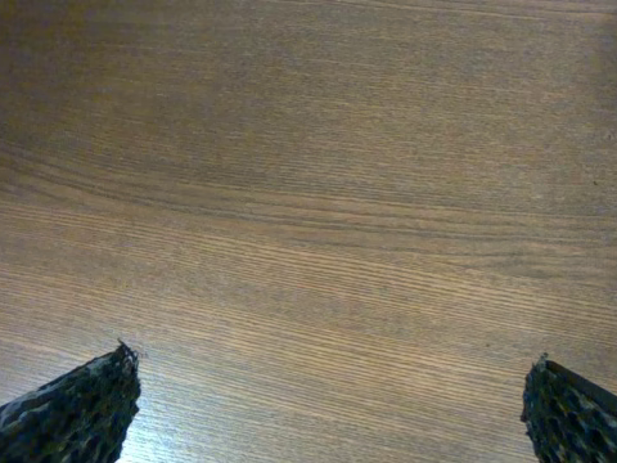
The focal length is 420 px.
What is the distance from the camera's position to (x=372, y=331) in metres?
0.25

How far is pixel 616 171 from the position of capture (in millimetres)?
233

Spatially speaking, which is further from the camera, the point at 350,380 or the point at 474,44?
the point at 474,44

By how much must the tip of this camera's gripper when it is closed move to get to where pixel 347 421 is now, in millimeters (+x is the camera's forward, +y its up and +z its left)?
(146, -76, -17)

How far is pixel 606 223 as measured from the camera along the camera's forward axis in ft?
0.75

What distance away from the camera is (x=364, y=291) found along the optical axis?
25.3 cm

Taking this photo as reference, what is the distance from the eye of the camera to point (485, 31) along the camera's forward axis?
0.876 ft

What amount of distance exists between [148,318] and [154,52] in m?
0.20

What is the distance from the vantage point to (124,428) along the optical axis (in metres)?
0.09

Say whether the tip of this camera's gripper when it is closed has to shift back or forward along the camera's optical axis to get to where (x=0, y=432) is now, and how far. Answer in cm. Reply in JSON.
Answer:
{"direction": "back", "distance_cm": 3.2}

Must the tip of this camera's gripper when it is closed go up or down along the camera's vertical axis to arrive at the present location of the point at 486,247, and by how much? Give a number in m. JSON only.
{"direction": "up", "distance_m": 0.024}

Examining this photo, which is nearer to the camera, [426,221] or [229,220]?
[426,221]

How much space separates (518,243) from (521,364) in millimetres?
69

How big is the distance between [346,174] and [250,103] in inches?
3.42

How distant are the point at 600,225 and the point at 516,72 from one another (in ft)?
0.36

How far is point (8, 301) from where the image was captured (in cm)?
30.4

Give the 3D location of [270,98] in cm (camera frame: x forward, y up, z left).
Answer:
(29.1, 9.2, 2.6)

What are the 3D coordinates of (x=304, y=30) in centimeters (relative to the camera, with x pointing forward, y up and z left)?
(29.6, 14.2, 0.3)

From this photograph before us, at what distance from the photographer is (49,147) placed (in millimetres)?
322

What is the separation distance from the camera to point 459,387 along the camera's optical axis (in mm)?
231

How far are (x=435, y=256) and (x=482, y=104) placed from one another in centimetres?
10.3

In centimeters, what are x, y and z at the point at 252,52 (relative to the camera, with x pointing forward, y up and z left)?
(30.1, 12.8, 3.9)

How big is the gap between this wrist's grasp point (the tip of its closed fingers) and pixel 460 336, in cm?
16.5

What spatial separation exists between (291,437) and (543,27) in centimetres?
30.2
